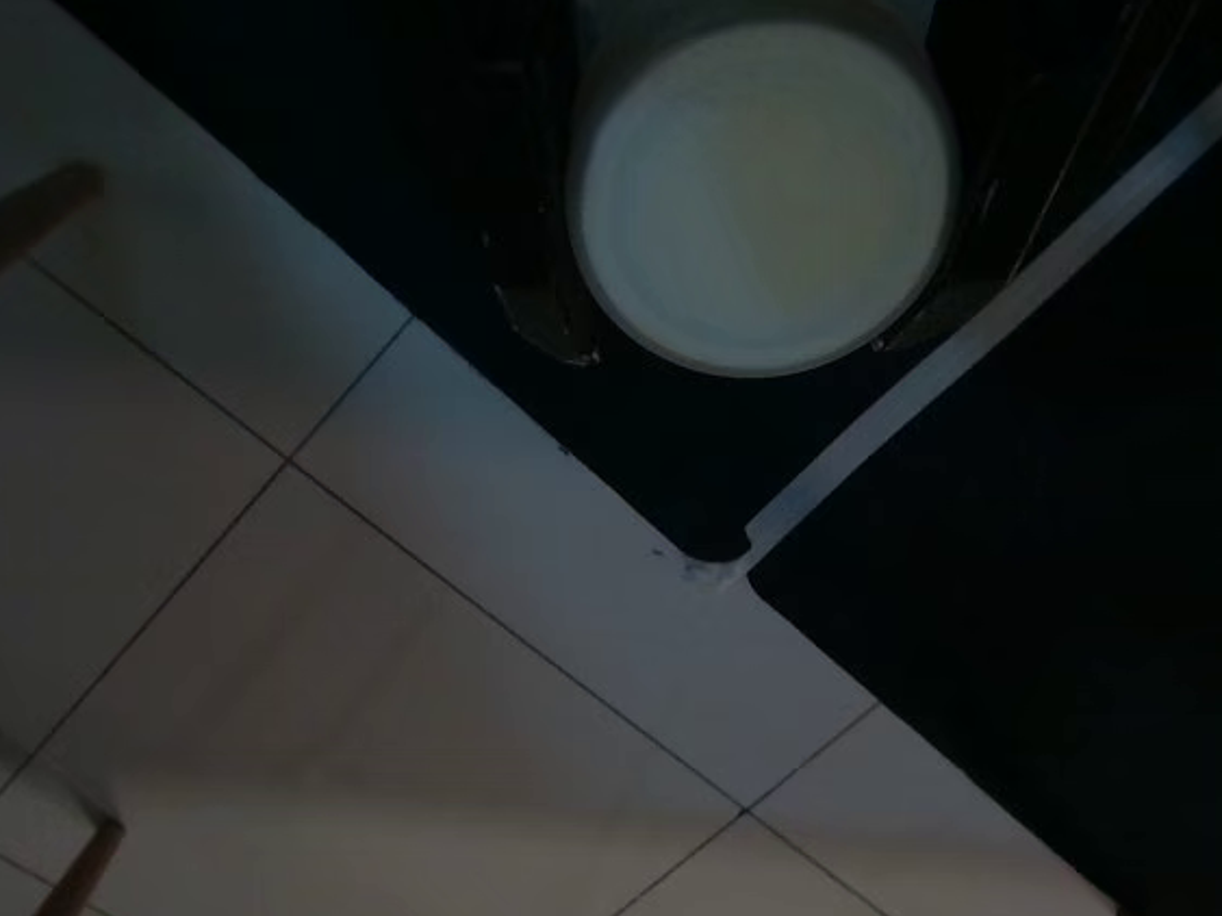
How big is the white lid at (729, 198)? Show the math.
Physical size ≈ 3.1 cm
Edge pixels: (580, 198), (947, 198)
Size in the image = 947 - 580 = 367 px
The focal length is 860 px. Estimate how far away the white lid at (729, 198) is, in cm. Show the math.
Distance from the camera = focal length × physical size / size in the image = 860 × 3.1 / 367 = 7.3 cm
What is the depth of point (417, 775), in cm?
94.1
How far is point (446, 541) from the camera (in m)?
0.85
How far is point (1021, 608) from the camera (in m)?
0.86
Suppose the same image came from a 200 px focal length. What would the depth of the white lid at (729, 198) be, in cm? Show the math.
Distance from the camera = focal length × physical size / size in the image = 200 × 3.1 / 367 = 1.7 cm
